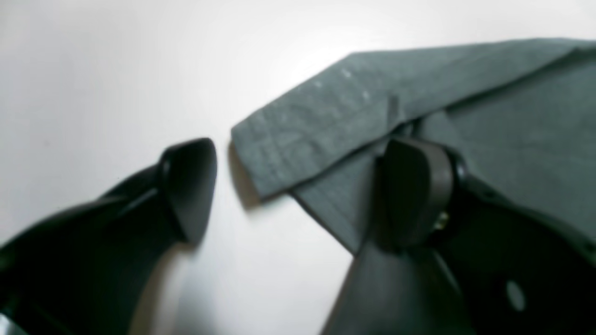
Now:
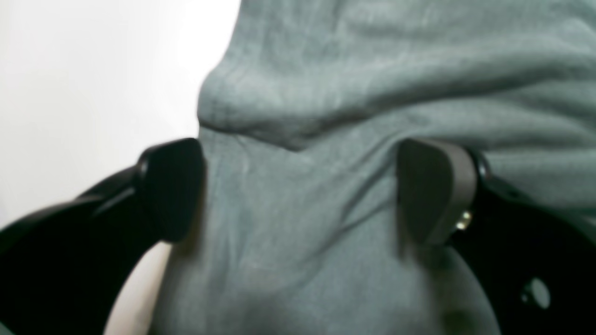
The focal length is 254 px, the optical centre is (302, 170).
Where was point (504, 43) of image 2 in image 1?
out of view
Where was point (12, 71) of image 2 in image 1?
out of view
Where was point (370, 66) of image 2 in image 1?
out of view
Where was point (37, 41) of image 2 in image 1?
out of view
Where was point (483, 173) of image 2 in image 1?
on the gripper
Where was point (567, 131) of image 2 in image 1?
out of view
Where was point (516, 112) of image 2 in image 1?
out of view
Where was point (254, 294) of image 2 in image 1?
out of view
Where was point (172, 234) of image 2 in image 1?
on the gripper
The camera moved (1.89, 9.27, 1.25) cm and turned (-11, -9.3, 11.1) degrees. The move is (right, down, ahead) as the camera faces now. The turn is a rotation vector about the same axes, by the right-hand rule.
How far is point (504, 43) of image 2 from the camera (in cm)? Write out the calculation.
In image 1: out of view, so can't triangulate
Estimated depth ≈ 9.0 cm
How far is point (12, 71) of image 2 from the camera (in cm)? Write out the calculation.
In image 1: out of view, so can't triangulate
Estimated depth ≈ 13.1 cm
